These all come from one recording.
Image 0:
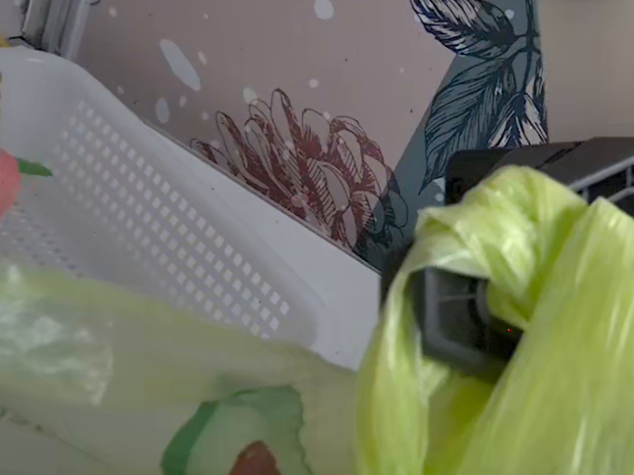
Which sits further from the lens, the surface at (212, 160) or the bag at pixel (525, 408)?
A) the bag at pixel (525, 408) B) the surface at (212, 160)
B
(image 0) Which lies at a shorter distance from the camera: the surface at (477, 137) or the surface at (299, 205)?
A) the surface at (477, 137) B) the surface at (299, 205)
A
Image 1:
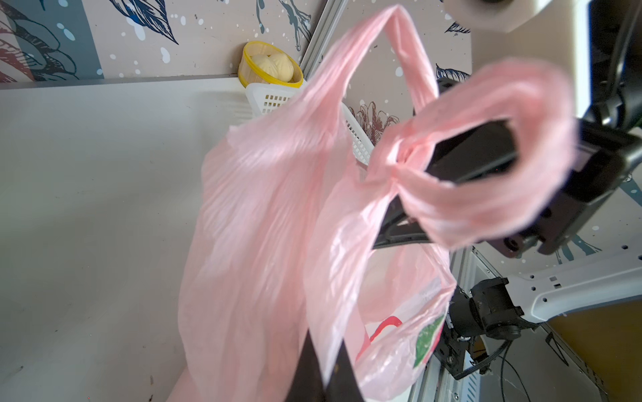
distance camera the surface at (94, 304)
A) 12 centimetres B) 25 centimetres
B
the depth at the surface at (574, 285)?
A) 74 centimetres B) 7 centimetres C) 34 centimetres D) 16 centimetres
C
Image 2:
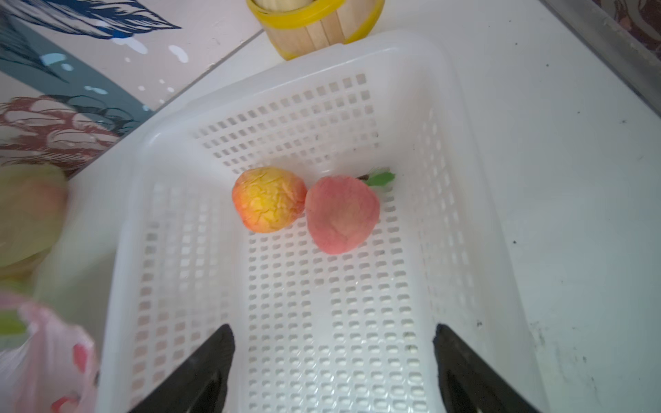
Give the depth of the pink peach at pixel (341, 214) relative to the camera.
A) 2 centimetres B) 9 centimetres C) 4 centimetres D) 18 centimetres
D
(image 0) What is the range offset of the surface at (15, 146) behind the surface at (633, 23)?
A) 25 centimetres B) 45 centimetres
B
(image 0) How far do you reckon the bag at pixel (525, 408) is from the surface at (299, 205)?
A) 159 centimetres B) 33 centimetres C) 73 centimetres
C
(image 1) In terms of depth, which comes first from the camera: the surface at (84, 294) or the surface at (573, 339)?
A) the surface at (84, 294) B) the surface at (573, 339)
A
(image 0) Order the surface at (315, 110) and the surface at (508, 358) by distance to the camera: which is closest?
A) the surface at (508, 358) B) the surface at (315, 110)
A
